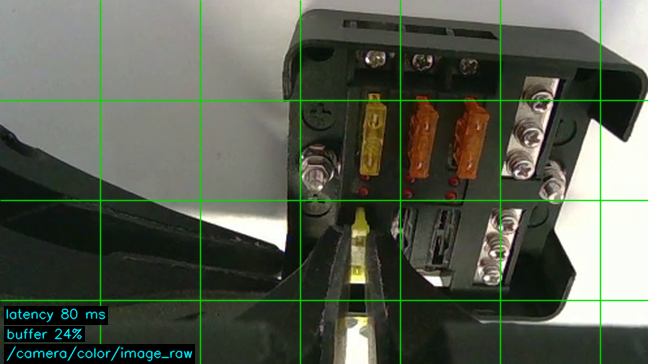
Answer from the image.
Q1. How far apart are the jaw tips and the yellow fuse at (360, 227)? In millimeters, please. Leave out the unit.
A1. 6

